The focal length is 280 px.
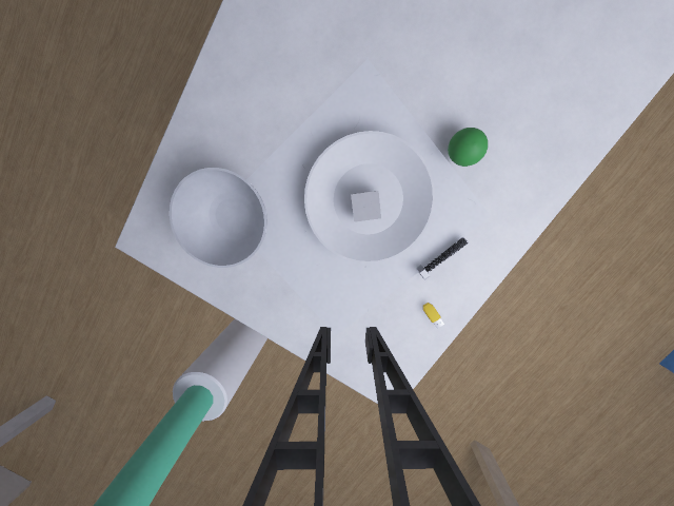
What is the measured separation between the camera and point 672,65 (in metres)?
0.328

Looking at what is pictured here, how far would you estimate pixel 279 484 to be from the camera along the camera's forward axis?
170.7 cm

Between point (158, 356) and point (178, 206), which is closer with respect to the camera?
point (178, 206)

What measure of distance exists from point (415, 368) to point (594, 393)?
1.663 meters

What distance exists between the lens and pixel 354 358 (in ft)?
1.430

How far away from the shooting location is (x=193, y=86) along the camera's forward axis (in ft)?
1.202

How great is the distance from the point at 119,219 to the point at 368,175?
5.039 ft

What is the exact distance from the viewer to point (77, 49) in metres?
1.252

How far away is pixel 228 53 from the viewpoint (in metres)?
0.355

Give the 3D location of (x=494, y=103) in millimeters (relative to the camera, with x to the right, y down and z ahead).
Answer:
(194, -184, 348)

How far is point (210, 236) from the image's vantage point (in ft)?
1.297

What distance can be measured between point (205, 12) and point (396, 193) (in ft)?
4.564

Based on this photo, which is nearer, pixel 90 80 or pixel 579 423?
pixel 90 80

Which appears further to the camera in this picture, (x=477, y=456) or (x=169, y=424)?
(x=477, y=456)

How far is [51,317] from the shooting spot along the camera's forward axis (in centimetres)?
155.9

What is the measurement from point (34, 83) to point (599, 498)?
3.593 meters

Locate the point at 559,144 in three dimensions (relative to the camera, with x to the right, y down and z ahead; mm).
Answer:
(279, -135, 353)
